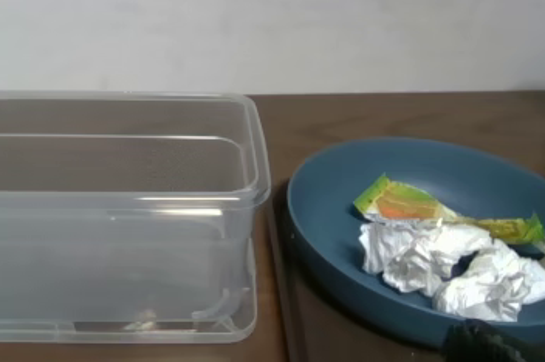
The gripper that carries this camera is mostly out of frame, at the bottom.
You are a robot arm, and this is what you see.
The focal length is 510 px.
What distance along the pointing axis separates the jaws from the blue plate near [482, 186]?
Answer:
278 millimetres
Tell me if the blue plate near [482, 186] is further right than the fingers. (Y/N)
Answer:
Y
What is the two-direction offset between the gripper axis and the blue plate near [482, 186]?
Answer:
right 214 millimetres, down 112 millimetres
